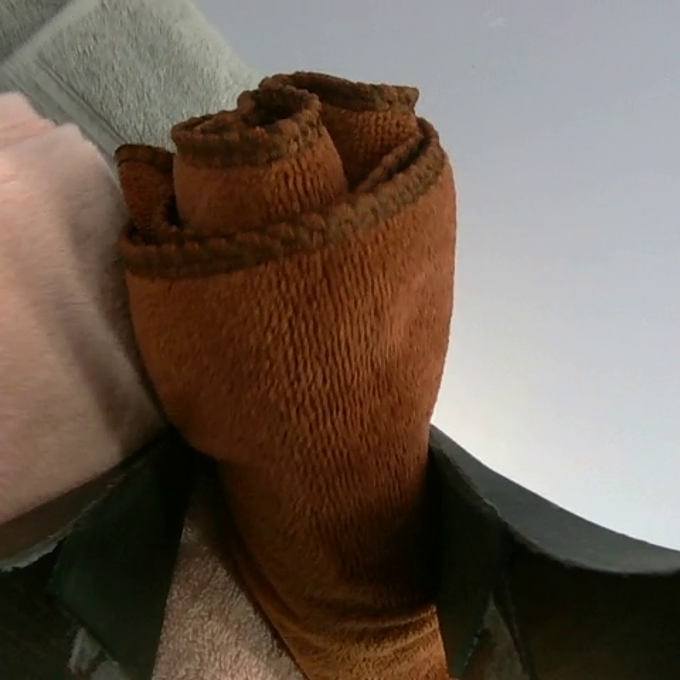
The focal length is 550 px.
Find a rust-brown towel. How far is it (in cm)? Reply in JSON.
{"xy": [288, 244], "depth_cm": 8.6}
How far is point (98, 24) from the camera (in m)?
0.177
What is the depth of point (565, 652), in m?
0.061
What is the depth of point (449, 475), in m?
0.112
